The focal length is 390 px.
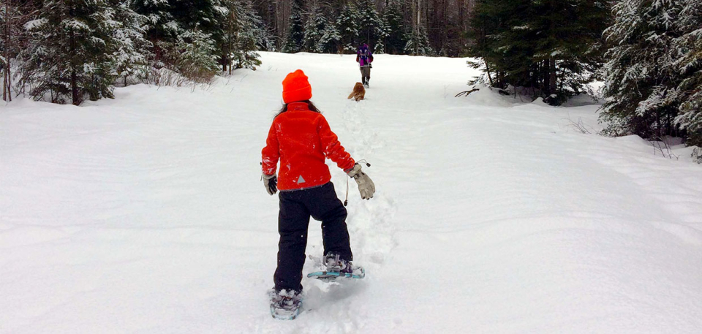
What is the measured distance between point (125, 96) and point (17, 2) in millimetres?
2854

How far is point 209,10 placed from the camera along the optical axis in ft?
52.0

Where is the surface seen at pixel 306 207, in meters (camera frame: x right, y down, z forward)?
(-0.33, 0.30, 2.90)

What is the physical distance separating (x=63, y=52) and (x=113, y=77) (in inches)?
45.9

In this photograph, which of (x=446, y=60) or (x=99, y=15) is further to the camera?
(x=446, y=60)

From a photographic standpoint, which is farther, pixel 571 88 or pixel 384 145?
pixel 571 88

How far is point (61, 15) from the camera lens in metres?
8.37

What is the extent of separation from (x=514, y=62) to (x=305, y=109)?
10.9 metres

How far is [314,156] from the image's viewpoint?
2885 mm

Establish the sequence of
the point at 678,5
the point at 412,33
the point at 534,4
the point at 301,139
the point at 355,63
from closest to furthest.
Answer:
the point at 301,139 → the point at 678,5 → the point at 534,4 → the point at 355,63 → the point at 412,33

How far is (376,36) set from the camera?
44.2 m

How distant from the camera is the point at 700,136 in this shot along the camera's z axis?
589 centimetres

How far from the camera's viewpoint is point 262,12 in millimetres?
56438

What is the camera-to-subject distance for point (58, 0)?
8305 millimetres

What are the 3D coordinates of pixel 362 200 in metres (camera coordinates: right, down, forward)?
(0.14, 0.43, 4.99)

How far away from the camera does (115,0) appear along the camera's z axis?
10.8 meters

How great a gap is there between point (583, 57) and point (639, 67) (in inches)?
153

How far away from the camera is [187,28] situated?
1531 cm

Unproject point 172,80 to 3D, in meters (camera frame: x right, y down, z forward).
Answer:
(-5.84, -2.86, 12.84)

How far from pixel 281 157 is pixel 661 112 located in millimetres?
7812

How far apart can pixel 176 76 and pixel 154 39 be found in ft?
9.86

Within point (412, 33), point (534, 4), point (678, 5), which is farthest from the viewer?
point (412, 33)

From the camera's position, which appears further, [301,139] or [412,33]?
[412,33]
